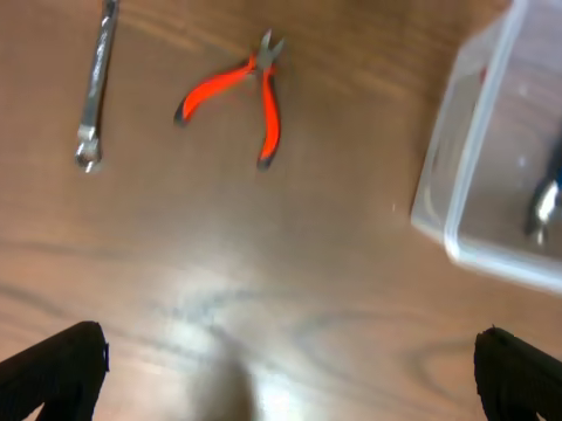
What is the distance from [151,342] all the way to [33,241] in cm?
13.0

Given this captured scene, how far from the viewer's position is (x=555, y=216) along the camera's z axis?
0.336m

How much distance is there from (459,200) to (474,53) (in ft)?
0.407

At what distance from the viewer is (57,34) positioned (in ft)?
1.004

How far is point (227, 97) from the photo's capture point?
317 mm

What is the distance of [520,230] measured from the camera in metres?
0.337

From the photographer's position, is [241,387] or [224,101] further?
[241,387]

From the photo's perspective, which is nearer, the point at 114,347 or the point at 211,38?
the point at 211,38

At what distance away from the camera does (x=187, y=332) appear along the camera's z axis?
0.335 meters

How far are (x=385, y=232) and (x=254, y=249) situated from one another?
11.6cm

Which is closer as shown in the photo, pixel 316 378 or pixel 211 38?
pixel 211 38

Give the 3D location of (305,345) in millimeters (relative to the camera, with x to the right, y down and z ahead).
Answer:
(22, 122, 342)

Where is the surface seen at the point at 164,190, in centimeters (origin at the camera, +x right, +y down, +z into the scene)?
(-9.8, -1.7, 32.2)

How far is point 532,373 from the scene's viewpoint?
71 millimetres

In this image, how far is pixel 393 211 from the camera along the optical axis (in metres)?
0.333

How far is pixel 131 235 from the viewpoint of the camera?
325 millimetres

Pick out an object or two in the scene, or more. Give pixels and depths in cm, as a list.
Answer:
- container (465,176): 23.2 cm
- steel wrench (96,82): 30.9 cm

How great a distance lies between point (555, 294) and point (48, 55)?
1.610 ft
